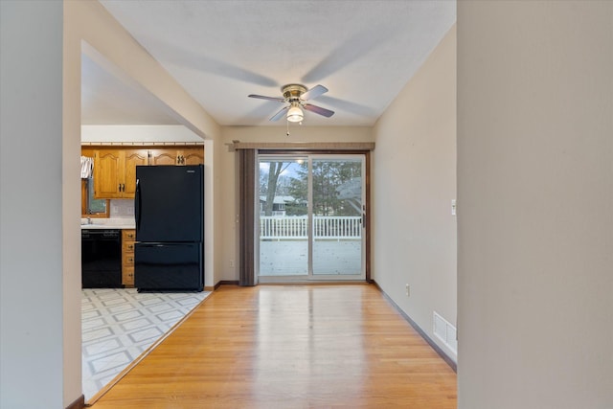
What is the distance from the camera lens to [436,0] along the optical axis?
175cm

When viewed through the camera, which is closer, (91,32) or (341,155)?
(91,32)

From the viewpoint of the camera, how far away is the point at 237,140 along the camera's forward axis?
439cm

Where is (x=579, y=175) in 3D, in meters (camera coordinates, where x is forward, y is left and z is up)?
(0.54, -0.54, 0.06)

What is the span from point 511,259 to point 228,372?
2.05 m

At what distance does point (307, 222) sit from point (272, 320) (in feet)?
6.16

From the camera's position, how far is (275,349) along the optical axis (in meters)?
2.38

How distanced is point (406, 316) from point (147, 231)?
3.60 meters

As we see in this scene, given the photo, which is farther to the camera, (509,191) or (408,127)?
(408,127)

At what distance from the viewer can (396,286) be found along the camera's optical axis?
335 cm

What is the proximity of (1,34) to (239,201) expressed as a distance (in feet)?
10.0

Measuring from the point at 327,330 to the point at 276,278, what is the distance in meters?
1.97

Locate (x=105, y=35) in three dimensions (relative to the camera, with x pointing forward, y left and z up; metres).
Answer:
(1.86, 1.35, 1.13)

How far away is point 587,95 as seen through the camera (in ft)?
1.72

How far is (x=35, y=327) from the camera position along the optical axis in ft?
5.02

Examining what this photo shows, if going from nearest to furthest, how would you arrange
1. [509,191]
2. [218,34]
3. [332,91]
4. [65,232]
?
1. [509,191]
2. [65,232]
3. [218,34]
4. [332,91]

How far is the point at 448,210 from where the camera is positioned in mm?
2086

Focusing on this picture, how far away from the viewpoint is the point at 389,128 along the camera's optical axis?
358 cm

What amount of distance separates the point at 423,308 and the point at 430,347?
32 cm

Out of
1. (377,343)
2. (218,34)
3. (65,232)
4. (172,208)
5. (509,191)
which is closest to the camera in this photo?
(509,191)

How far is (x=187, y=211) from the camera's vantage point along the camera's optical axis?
13.0ft

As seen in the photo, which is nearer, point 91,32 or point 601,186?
point 601,186

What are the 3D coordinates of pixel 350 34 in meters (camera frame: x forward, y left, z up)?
(2.08, -0.33, 1.28)
